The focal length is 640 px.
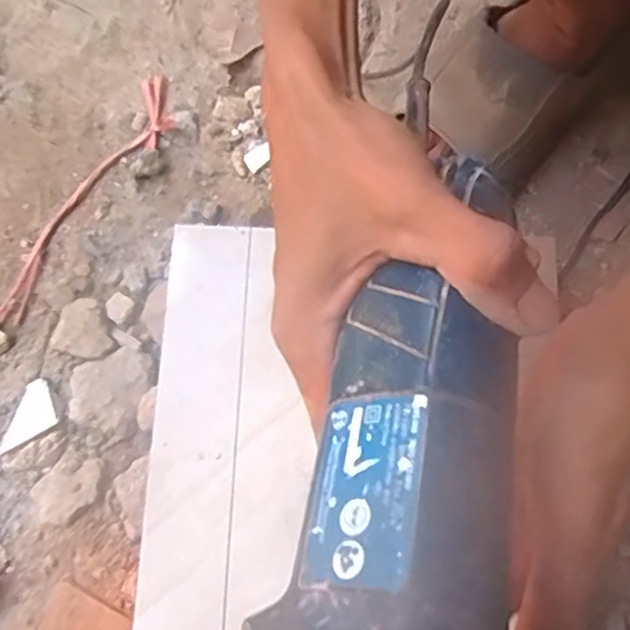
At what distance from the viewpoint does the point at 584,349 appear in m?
0.25

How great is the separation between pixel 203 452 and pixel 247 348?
3.01 inches

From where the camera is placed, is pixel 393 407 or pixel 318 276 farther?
pixel 318 276

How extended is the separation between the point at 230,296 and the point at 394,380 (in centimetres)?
27.1

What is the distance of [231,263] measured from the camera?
18.19 inches

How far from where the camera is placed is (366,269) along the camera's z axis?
23.0 centimetres

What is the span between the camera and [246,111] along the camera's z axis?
586mm

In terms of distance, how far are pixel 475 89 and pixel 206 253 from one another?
9.77 inches

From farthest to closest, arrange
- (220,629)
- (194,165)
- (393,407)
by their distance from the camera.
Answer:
1. (194,165)
2. (220,629)
3. (393,407)

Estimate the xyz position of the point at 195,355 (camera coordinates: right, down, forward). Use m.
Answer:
(-0.083, 0.028, 0.444)

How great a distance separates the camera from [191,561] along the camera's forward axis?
0.42m

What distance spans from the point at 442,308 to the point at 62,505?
420mm

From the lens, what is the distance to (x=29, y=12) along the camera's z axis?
60.9 centimetres

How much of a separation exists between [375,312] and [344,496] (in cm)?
6.4

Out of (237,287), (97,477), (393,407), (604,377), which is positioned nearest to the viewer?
(393,407)

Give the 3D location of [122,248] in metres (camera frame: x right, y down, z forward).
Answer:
(-0.171, -0.060, 0.568)

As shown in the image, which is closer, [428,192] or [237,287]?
[428,192]

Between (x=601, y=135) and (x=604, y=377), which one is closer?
(x=604, y=377)

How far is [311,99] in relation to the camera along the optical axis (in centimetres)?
24.4

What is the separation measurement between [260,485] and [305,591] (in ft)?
0.82

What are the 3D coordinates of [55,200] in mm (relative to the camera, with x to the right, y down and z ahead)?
(-233, -103, 570)

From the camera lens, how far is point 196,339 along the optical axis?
44.7cm

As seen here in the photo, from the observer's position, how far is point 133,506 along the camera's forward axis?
0.51 metres
